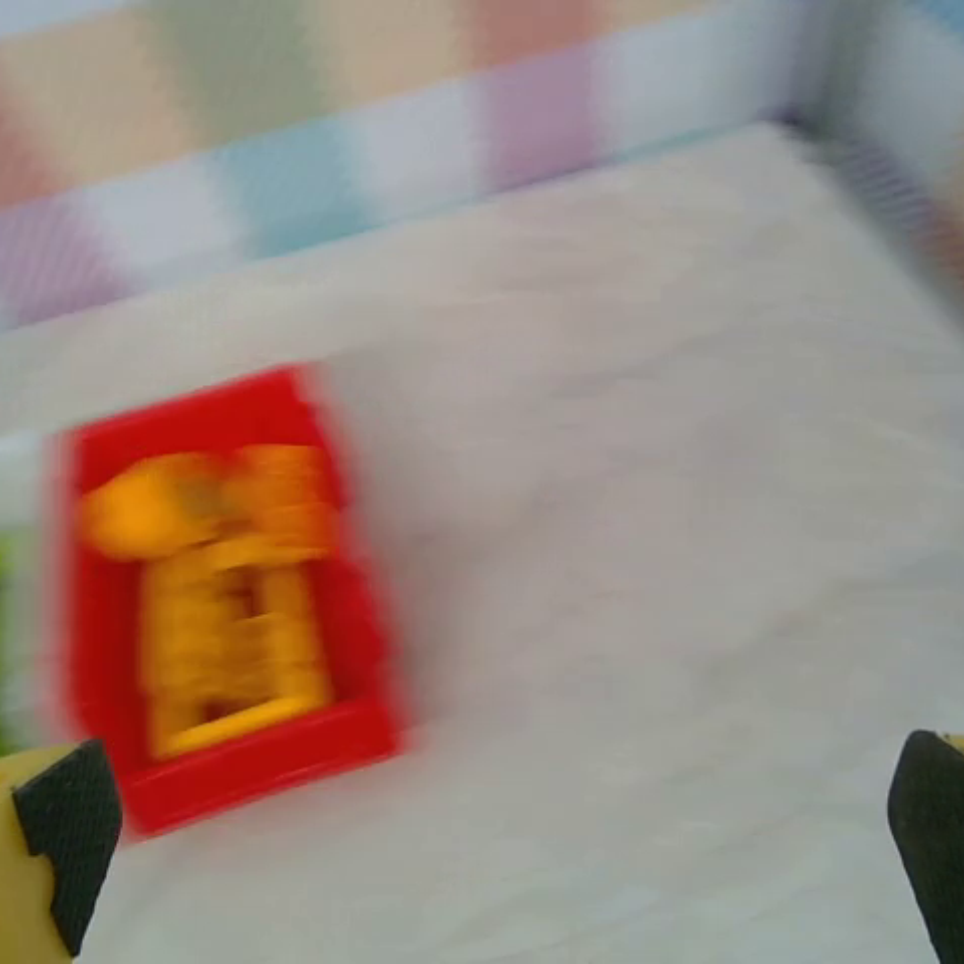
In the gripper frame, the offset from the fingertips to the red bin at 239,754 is 10 centimeters left, 16 centimeters down and 16 centimeters forward.
